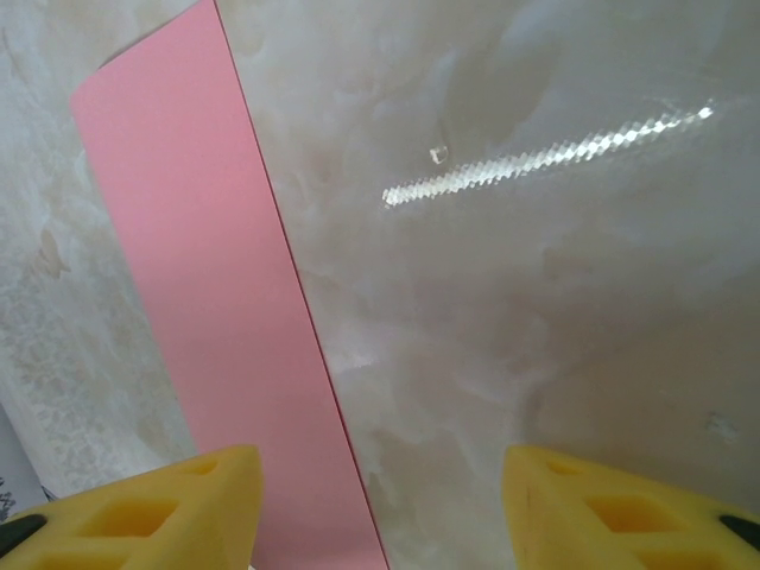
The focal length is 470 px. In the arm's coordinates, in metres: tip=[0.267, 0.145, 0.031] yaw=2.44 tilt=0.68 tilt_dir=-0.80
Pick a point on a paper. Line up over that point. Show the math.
Paper: pixel (162, 119)
Spot straight below the gripper: (448, 407)
Offset right in the picture ≈ -0.105 m
Offset up in the picture ≈ 0.063 m
Picture right, in the arm's axes = (cos(yaw), sin(yaw)) = (cos(2.44), sin(2.44)) = (-0.764, 0.645)
Picture up, in the arm's axes = (-sin(yaw), cos(yaw)) = (-0.645, -0.764)
Move = offset right * picture right + offset up * picture up = -0.105 * (-0.764, 0.645) + 0.063 * (-0.645, -0.764) = (0.040, -0.116) m
New position = tip + move = (0.267, 0.145) + (0.040, -0.116) = (0.307, 0.029) m
Length of the move = sqrt(0.040^2 + (-0.116)^2) = 0.123 m
Lined up to begin with (within 0.02 m)? 0.123 >= 0.02, so no
